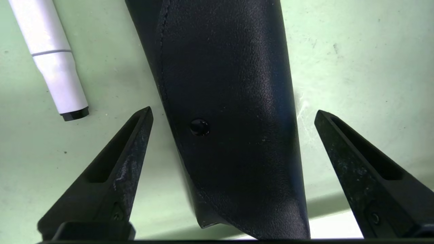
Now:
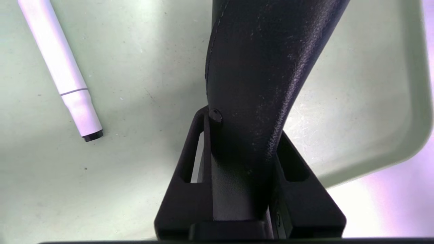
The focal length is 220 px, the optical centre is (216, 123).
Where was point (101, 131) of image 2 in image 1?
[87, 109]
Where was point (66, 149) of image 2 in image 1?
[41, 126]
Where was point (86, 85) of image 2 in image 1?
[69, 46]
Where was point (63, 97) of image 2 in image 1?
[35, 58]
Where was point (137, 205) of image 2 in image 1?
hidden
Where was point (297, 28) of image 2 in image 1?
on the gripper
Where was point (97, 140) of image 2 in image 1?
[81, 120]
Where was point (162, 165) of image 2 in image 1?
[160, 158]
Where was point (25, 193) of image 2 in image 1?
out of view
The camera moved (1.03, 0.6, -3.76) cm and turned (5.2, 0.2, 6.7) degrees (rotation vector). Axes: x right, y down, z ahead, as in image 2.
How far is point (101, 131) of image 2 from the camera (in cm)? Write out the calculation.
Same point in image 1: (87, 109)
Lens distortion: small
Without the rotation = (87, 109) rotated by (-5.2, -0.2, -6.7) degrees = (86, 144)
Shift in x = 86 - 101 = -15 px
Pixels from centre = 86 - 216 = -130 px
Depth = (focal length * move right - pixels from centre * move ahead) / shift = (220 * 1.03 - (-130) * (-3.76)) / (-15) = (226.6 - 488.8) / (-15) = -262.2 / (-15) = 17.5 cm
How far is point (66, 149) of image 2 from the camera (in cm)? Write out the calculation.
Same point in image 1: (41, 126)
Lens distortion: small
Without the rotation = (41, 126) rotated by (-5.2, -0.2, -6.7) degrees = (41, 167)
Shift in x = 41 - 66 = -25 px
Pixels from centre = 41 - 216 = -175 px
Depth = (focal length * move right - pixels from centre * move ahead) / shift = (220 * 1.03 - (-175) * (-3.76)) / (-25) = (226.6 - 658) / (-25) = -431.4 / (-25) = 17.3 cm
